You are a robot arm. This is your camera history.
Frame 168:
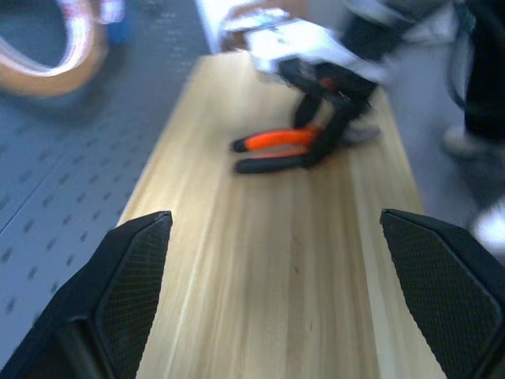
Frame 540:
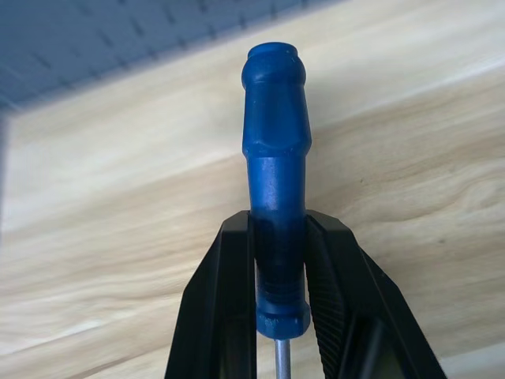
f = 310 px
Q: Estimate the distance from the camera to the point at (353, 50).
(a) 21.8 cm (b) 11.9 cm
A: a
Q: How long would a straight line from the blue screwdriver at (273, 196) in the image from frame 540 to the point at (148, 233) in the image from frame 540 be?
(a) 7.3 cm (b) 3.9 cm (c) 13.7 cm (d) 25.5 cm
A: c
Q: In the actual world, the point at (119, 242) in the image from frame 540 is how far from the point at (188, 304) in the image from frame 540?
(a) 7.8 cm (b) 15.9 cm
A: b
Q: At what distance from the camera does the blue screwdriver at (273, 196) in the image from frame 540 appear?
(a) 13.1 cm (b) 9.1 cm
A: b
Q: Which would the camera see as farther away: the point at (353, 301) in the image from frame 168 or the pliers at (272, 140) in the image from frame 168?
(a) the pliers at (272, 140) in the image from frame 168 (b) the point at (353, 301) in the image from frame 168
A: a
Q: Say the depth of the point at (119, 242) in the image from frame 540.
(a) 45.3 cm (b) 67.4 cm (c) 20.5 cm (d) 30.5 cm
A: c
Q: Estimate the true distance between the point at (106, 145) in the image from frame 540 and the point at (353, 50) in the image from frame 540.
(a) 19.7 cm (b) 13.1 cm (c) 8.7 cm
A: a
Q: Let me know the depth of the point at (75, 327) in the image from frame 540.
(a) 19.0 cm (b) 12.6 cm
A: a
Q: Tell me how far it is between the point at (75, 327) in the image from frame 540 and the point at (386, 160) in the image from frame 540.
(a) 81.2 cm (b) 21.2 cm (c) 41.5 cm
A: b
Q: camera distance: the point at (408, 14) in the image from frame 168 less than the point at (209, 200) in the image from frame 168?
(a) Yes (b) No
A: a
